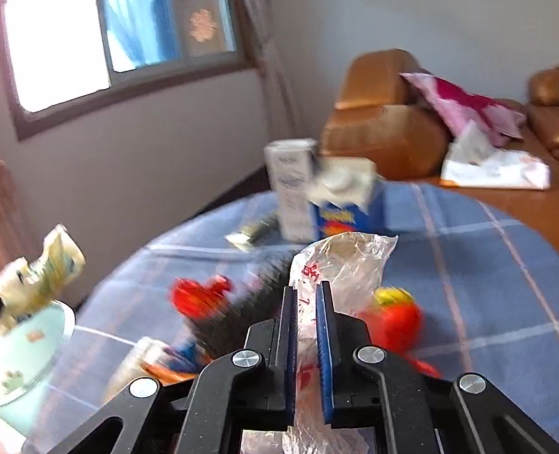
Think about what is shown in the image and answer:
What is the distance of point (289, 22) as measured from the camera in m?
2.348

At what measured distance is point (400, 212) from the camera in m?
0.451

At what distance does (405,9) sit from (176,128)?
1847 mm

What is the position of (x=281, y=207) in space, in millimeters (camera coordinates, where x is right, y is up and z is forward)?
(3, 25, 437)

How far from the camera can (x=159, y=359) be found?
261 millimetres

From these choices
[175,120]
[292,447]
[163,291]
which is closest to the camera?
[292,447]

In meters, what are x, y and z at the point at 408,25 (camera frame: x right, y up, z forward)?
(0.941, 1.497, 1.987)

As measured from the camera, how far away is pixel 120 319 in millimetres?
354

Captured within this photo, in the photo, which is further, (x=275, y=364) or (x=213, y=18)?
(x=213, y=18)

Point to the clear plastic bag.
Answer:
(338,272)

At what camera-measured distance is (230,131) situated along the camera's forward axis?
2.191m

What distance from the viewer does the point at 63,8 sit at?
3.437 feet

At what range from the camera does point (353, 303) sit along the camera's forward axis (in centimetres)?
13.7

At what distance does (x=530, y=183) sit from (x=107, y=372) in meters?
1.143

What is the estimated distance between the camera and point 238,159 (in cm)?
229.2

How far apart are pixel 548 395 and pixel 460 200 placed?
33.1 cm

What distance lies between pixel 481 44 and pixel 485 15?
9.45 inches

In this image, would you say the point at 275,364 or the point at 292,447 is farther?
the point at 292,447
